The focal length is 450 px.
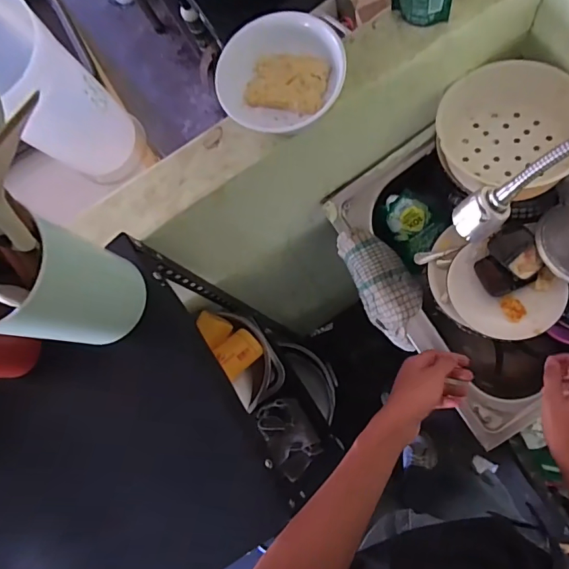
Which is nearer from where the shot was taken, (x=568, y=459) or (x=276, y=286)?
(x=568, y=459)

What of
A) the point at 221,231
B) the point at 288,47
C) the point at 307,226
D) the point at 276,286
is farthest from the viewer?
the point at 276,286

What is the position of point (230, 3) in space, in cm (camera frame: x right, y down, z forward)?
(-6.0, -35.3, 64.0)

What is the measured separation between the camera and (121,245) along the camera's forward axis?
1.950 ft

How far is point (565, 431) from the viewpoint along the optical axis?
468 millimetres

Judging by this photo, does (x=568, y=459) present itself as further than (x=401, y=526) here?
No

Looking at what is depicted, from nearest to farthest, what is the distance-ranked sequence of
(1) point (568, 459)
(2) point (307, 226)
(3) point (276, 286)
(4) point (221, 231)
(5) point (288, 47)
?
(1) point (568, 459), (5) point (288, 47), (4) point (221, 231), (2) point (307, 226), (3) point (276, 286)

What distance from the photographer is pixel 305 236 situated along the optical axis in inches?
35.10

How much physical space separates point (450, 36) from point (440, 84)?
77 mm

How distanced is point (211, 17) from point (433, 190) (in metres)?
0.404

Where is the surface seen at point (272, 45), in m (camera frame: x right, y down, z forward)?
(-0.007, -0.287, 0.596)

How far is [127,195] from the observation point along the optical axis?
2.177 ft

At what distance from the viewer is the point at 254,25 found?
1.937ft

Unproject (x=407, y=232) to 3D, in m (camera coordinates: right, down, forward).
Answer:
(0.220, -0.088, 0.777)

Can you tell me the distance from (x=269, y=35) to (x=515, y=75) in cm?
39.8

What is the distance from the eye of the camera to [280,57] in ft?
1.941

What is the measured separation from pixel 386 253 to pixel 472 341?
0.248 m

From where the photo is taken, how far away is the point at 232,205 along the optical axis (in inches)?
26.92

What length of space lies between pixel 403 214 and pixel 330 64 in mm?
275

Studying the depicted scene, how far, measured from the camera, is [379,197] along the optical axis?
2.543 ft

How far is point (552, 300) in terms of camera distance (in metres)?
0.621

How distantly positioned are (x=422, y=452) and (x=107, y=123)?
1.153 meters
